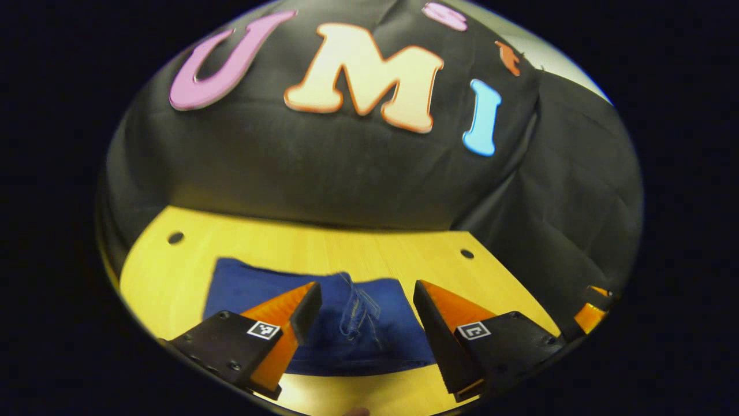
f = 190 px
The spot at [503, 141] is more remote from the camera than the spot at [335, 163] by 78 mm.
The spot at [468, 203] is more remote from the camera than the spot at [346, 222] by 83 mm.
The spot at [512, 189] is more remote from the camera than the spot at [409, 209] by 81 mm.
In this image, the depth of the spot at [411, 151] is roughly 385 mm.
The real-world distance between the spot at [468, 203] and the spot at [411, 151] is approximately 322 mm.
